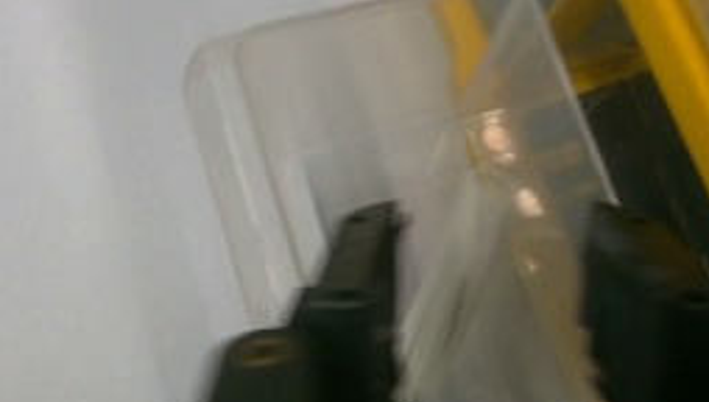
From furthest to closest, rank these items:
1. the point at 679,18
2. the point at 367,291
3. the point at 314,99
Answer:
the point at 314,99 → the point at 679,18 → the point at 367,291

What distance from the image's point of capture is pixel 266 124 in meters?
0.231

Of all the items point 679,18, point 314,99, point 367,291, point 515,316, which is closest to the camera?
point 367,291

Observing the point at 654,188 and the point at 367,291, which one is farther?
the point at 654,188

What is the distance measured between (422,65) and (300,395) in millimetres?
190

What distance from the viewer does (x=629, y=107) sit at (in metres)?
0.222

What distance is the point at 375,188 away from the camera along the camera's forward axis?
224 mm

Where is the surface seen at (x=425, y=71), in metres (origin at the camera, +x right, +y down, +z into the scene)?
(0.028, -0.050, 0.235)

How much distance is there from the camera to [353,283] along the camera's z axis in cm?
8.2

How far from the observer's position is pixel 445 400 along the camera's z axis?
208 millimetres

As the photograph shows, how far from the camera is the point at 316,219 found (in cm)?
22.1

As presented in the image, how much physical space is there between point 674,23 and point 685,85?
0.042 feet

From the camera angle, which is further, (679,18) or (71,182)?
(71,182)

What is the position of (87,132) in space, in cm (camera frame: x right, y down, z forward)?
(-9.2, -2.4, 22.6)

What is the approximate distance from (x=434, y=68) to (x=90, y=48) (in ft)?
0.412

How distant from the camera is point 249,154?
228mm

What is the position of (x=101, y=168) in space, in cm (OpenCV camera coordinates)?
(-8.6, -1.1, 22.3)

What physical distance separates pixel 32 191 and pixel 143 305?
55mm

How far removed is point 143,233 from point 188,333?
3.8cm

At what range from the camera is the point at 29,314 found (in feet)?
0.686

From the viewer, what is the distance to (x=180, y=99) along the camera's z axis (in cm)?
23.2

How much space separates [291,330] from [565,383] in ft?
0.542

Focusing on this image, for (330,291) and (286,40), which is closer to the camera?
(330,291)
